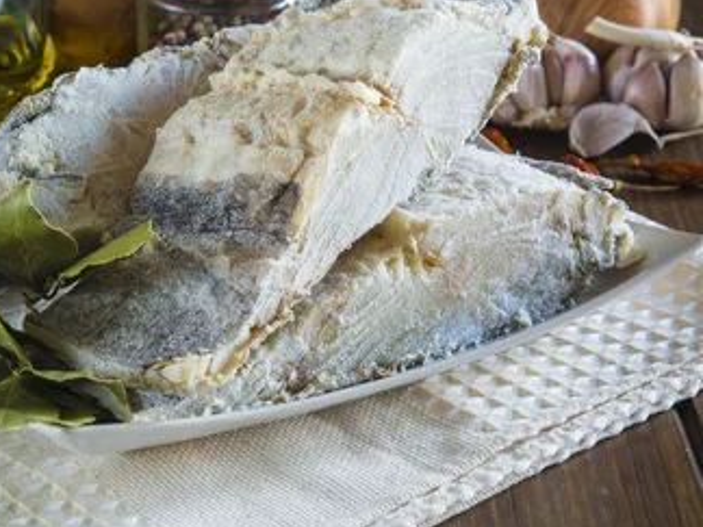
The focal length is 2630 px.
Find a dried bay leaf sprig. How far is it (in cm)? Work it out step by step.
Pixel: (11, 350)
Edge pixels: (16, 428), (29, 181)
Size in the image = sqrt((29 - 16)**2 + (428 - 181)**2) = 247 px
Actual size ~ 9.1 cm
Distance = focal length * actual size / size in the image = 2630 * 9.1 / 247 = 96.9 cm
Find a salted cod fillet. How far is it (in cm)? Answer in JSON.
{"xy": [291, 168], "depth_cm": 97.6}
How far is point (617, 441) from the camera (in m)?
1.010
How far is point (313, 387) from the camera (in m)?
0.993
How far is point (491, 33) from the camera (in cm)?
103.5
